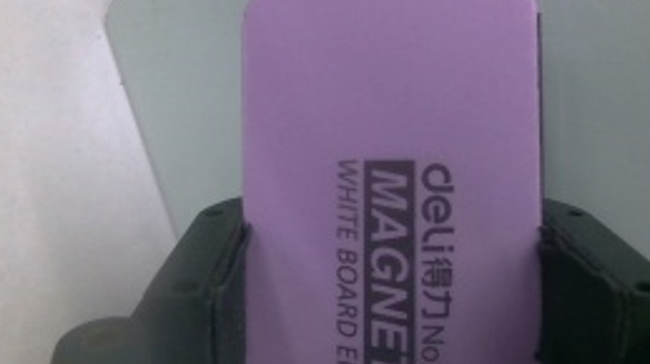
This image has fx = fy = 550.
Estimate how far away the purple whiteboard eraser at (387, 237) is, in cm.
8.0
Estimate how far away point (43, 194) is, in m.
0.175
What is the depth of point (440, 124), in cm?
8.0
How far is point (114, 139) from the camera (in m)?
0.195
